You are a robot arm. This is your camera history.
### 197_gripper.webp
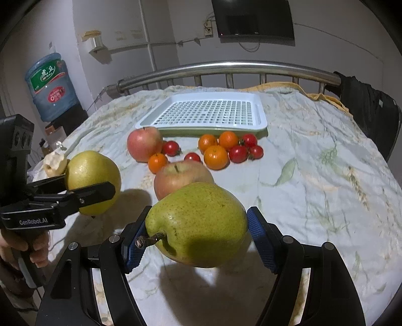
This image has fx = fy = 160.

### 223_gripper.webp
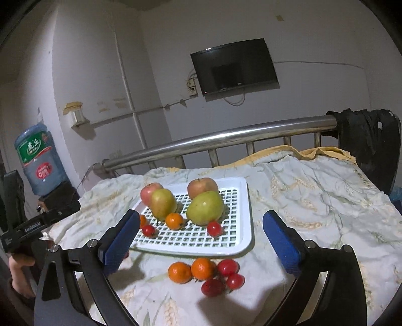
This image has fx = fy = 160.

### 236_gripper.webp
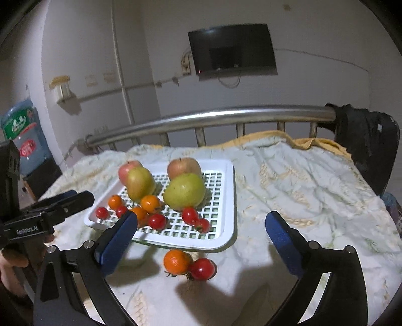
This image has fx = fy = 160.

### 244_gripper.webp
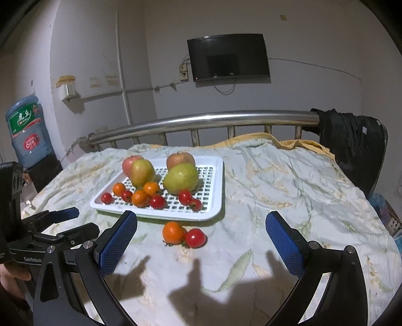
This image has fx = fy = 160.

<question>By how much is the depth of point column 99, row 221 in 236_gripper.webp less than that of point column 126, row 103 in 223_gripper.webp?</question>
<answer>77.6 cm.</answer>
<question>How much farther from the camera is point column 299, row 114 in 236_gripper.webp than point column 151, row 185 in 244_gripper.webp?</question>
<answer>6.9 cm.</answer>
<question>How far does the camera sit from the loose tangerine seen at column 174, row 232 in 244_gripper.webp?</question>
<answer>Roughly 23.2 cm.</answer>
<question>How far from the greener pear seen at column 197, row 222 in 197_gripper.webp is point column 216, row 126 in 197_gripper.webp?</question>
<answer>Roughly 25.1 cm.</answer>
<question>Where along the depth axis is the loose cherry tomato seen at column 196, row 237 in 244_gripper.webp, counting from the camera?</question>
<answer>Roughly 22.5 cm.</answer>
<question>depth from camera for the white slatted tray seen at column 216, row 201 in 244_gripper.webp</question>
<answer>Roughly 28.5 cm.</answer>
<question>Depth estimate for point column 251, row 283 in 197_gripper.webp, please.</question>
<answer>Roughly 12.1 cm.</answer>
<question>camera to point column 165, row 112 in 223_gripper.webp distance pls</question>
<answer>Roughly 164.2 cm.</answer>
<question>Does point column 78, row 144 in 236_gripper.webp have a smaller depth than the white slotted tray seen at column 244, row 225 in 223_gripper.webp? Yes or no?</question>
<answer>No.</answer>
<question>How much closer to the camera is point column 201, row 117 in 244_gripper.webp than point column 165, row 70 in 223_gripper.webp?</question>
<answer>86.2 cm.</answer>
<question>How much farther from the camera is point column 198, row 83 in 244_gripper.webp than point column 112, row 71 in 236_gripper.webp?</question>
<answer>57.4 cm.</answer>
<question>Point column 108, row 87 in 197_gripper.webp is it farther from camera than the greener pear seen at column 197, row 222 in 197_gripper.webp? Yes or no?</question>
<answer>Yes.</answer>
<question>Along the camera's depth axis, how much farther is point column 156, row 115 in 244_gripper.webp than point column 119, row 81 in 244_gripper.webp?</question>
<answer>Roughly 66.3 cm.</answer>
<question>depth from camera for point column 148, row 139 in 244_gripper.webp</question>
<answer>Roughly 153.6 cm.</answer>
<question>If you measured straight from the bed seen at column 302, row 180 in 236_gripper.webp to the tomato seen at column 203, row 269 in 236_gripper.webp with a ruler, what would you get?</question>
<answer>Roughly 28.4 cm.</answer>
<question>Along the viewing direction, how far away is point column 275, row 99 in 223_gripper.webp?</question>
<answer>Roughly 130.3 cm.</answer>
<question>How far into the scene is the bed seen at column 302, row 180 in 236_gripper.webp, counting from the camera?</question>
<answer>Roughly 30.0 cm.</answer>
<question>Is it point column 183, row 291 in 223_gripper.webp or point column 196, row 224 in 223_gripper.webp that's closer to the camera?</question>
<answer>Point column 183, row 291 in 223_gripper.webp.</answer>
